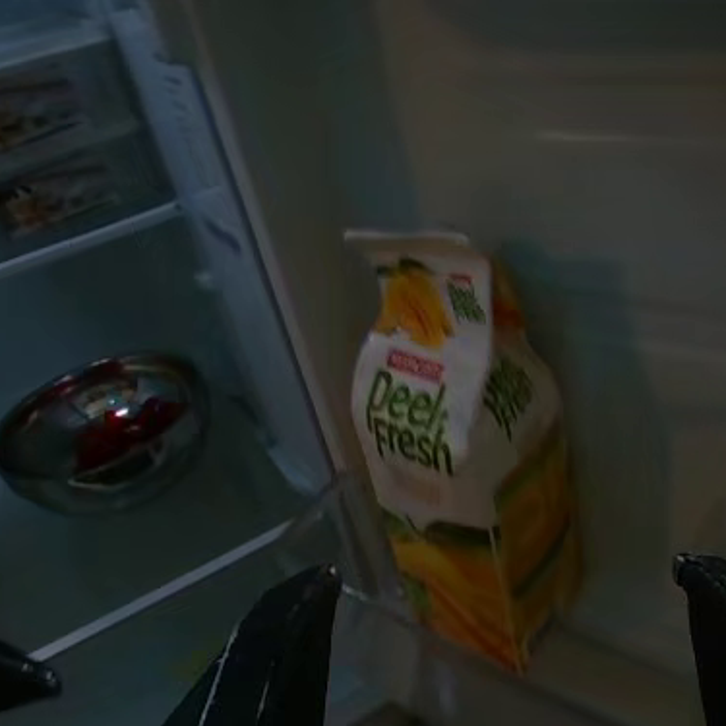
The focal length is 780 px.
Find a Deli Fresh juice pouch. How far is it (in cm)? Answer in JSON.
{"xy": [453, 395], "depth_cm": 29.0}
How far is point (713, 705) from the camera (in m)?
0.095
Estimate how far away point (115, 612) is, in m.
0.520
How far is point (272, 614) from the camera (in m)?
0.093
